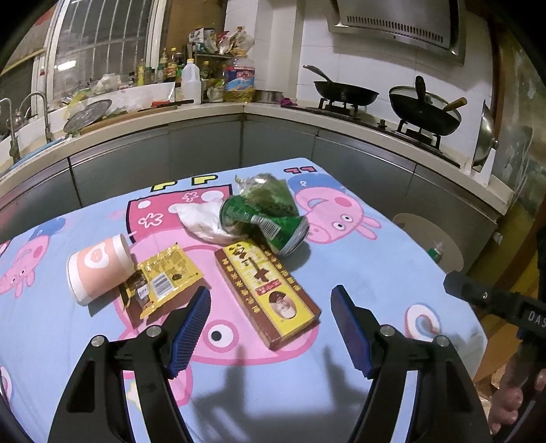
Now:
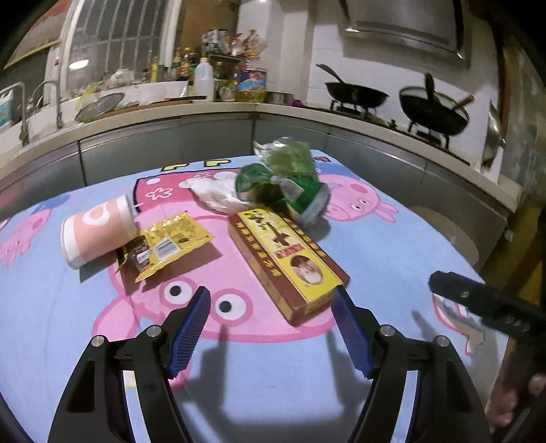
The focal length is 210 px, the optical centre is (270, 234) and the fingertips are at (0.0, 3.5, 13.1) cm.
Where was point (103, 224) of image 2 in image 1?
[104, 266]
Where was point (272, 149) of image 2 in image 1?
[252, 184]
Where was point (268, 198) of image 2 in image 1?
[250, 231]
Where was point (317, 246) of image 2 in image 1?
[293, 280]
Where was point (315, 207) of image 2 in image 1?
[294, 240]
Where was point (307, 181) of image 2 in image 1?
[286, 217]
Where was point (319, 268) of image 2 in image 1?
[294, 303]
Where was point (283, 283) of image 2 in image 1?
[262, 319]
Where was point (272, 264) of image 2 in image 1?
[253, 301]
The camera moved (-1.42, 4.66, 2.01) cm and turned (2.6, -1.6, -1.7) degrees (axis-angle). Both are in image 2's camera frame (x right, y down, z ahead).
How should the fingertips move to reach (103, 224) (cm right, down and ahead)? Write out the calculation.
Match in image 1: (104, 266)
Lens distortion: too large to triangulate
Estimated depth ≈ 15.4 cm
Right of the camera ≈ -15.9 cm
Down from the camera ≈ -1.0 cm
From the fingertips = (right, down, depth) − fingertips = (-15.9, -1.0, 15.4) − (0.0, 3.5, 13.1) = (-15.9, -4.5, 2.3) cm
Between the fingers? no
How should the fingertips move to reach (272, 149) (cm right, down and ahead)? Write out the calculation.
Match in image 1: (252, 184)
Lens distortion: too large to triangulate
Estimated depth ≈ 21.0 cm
Right of the camera ≈ 0.2 cm
Down from the camera ≈ -9.1 cm
From the fingertips = (right, down, depth) − fingertips = (0.2, -9.1, 21.0) − (0.0, 3.5, 13.1) = (0.2, -12.6, 7.9) cm
Between the fingers? no
